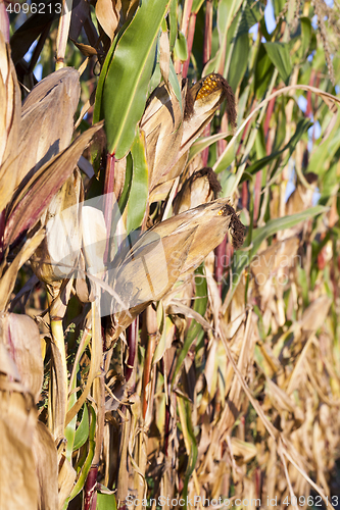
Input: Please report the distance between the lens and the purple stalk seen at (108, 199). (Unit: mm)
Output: 665 millimetres
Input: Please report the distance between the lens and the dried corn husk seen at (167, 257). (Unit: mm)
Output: 644 millimetres
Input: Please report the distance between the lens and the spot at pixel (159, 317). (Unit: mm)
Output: 762 millimetres
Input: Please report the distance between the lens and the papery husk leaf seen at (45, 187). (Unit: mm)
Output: 558 millimetres
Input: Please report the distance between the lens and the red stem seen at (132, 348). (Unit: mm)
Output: 734 millimetres
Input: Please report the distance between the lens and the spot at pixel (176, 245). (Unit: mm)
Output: 643 millimetres
